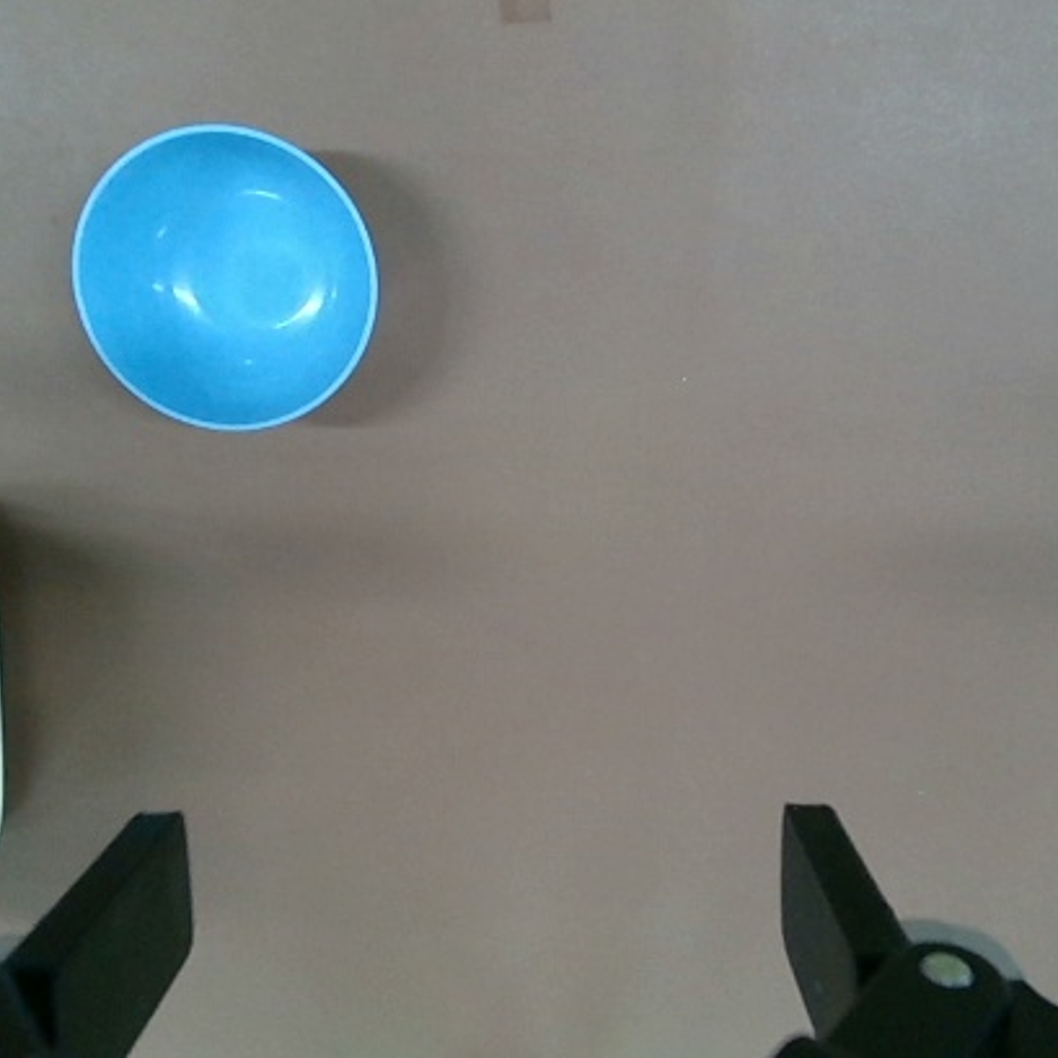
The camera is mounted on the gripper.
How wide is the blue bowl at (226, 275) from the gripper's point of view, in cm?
13.3cm
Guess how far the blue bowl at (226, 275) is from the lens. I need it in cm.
48.7cm
